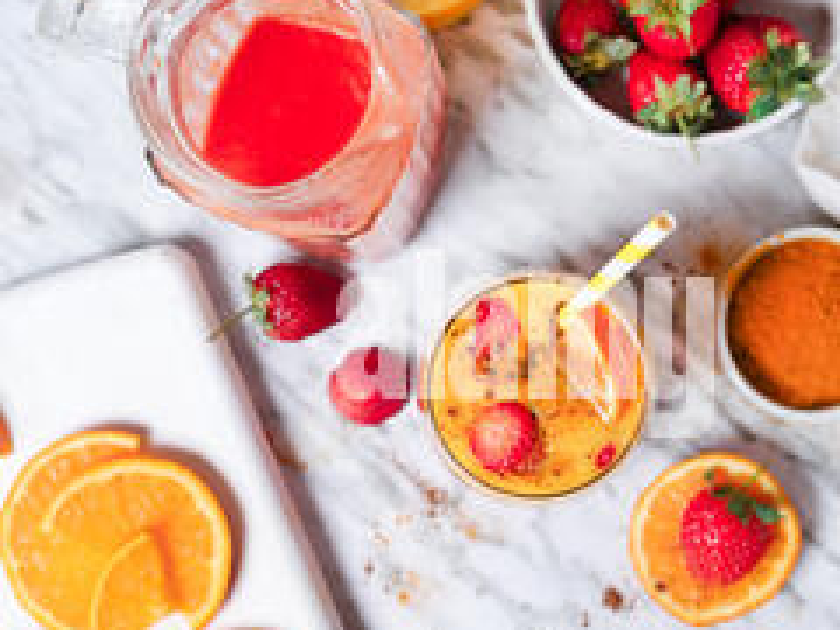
Could you tell me the width of the glass of orange smoothie? Answer: About 8.0 cm
Range to the glass pitcher with pink drink? Answer: About 64.9 cm
Give an estimate of the distance between the glass pitcher with pink drink near (278, 92) and the glass of orange smoothie near (533, 390). Answer: About 13.9 cm
